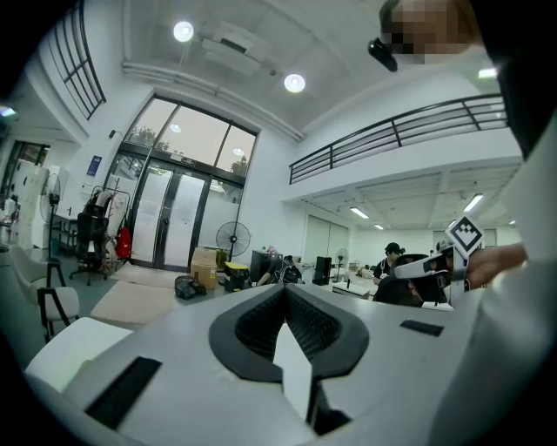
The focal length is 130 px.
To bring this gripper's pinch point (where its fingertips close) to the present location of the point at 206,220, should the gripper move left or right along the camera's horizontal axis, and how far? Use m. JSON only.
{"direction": "left", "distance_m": 1.834}

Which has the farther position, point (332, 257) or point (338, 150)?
point (332, 257)

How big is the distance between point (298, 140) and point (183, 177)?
3.78 m

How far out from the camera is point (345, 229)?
6249 millimetres

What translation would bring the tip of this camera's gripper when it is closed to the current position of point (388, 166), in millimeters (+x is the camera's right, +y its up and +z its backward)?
(1726, 958, -1603)

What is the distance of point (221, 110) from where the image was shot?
2848 mm

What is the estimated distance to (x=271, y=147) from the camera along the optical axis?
3.78 meters

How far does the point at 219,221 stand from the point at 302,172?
2672 mm

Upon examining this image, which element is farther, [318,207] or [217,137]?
[318,207]

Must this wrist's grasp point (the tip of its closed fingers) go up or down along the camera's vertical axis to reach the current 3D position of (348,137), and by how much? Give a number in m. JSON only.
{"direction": "up", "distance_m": 1.993}

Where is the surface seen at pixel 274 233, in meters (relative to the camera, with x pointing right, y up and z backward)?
(-0.219, -0.337, -3.753)

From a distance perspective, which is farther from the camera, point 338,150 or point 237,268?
point 338,150

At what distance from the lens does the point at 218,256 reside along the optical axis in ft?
9.87

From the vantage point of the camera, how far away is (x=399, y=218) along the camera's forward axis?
406.0 cm

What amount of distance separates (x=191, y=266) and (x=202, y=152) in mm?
2750

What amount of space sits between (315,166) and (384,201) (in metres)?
2.15

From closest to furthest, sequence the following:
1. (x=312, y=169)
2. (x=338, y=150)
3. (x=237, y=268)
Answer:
(x=237, y=268), (x=338, y=150), (x=312, y=169)

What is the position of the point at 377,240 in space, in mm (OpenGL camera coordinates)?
(4904, -967, -5918)

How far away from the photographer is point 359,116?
2.39 m

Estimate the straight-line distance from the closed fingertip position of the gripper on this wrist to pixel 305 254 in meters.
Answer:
4.55

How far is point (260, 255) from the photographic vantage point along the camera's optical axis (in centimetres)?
271.0

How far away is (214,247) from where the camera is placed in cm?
300.4

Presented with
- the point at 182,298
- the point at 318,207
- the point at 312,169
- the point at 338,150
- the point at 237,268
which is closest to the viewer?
the point at 182,298

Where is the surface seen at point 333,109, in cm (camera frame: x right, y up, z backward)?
(145.1, 318.8, -290.0)

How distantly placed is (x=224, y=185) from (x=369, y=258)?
727.5cm

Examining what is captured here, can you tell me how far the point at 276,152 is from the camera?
152.66 inches

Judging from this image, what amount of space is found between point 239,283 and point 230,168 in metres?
2.89
